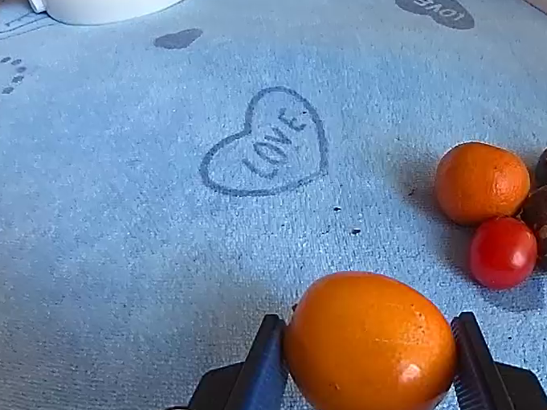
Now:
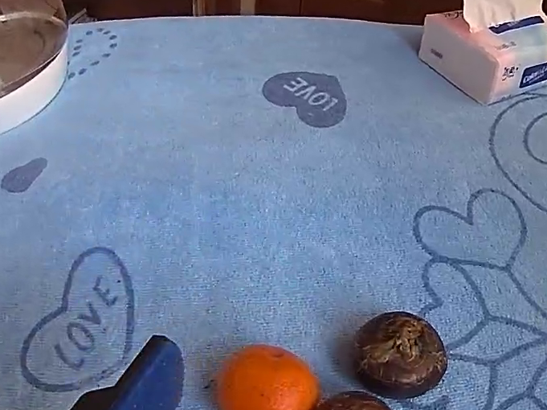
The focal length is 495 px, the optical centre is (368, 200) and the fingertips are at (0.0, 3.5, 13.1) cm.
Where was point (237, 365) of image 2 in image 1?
[457, 154]
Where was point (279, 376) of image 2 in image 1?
[504, 157]
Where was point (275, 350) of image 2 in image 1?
[488, 146]
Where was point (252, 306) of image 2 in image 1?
[439, 138]
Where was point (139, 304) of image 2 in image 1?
[329, 130]
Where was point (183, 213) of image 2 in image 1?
[359, 67]
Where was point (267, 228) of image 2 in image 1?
[438, 84]
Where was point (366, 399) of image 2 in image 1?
out of view
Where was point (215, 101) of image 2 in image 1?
[356, 4]
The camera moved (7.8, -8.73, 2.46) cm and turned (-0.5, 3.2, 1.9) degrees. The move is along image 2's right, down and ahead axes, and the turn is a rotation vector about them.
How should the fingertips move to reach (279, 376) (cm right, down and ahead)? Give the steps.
Match in image 1: (504, 157)
Lens distortion: noticeable, but triangulation still works here
With the camera's turn undone = (504, 157) rotated by (0.5, -3.2, -1.9) degrees = (473, 149)
Shift in y = 149 - 376 = -227 px
Pixels from centre = 149 - 200 = -51 px
Depth = (focal length · move down - pixels from centre · move ahead) / shift = (495 · (-8.73) - (-51) · 2.46) / (-227) = (-4321.35 - (-125.46)) / (-227) = -4195.89 / (-227) = 18.5 cm
Right of the camera ≈ -3.5 cm
Down from the camera ≈ 7.0 cm
Offset = (right, down, depth) - fingertips = (-3.5, 7.0, 18.5) - (0.0, 3.5, 13.1) = (-3.5, 3.5, 5.4) cm
If I closed now, would that point be between the fingertips? no
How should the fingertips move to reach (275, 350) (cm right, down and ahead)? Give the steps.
Match in image 1: (488, 146)
Lens distortion: small
With the camera's turn undone = (488, 146) rotated by (0.5, -3.2, -1.9) degrees = (457, 139)
Shift in y = 139 - 350 = -211 px
Pixels from centre = 139 - 200 = -61 px
Depth = (focal length · move down - pixels from centre · move ahead) / shift = (495 · (-8.73) - (-61) · 2.46) / (-211) = (-4321.35 - (-150.06)) / (-211) = -4171.29 / (-211) = 19.8 cm
Right of the camera ≈ -3.9 cm
Down from the camera ≈ 6.3 cm
Offset = (right, down, depth) - fingertips = (-3.9, 6.3, 19.8) - (0.0, 3.5, 13.1) = (-3.9, 2.8, 6.7) cm
If I closed now, would that point be between the fingertips? no
